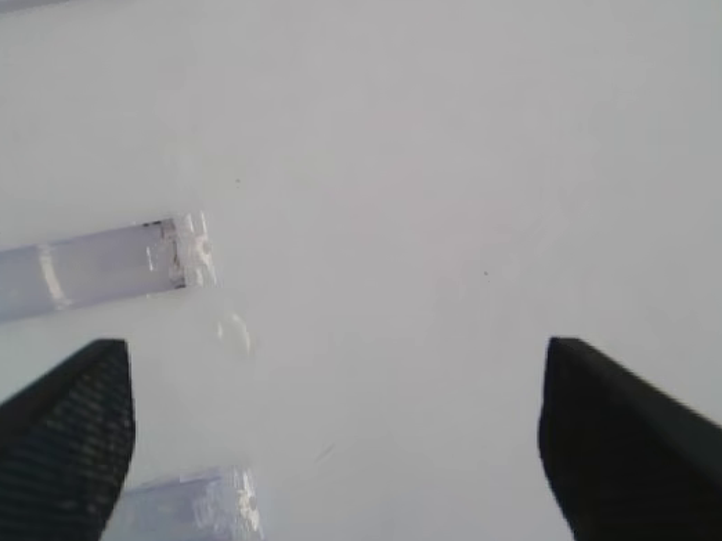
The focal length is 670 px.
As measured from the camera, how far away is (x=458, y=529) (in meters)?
0.34

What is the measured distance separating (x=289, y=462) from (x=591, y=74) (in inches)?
9.54

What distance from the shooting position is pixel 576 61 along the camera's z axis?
1.097ft

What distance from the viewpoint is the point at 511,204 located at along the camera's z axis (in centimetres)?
33.6

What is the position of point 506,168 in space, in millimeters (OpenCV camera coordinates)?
(72, -51, 335)

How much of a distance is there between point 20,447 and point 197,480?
0.876 feet

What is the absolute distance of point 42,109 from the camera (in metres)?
0.32

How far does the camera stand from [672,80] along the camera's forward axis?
33.7cm

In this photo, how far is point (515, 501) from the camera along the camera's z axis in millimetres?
345

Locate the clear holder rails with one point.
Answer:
(72, 270)

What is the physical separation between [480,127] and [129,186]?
17.5 cm

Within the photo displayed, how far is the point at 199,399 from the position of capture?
0.33m

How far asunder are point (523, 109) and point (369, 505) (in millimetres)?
210

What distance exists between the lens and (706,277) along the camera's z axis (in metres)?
0.34

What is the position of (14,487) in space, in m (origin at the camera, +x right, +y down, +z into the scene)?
(-0.041, 0.026, 0.081)

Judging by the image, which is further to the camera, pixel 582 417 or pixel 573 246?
pixel 573 246

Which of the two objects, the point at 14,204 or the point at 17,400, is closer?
the point at 17,400
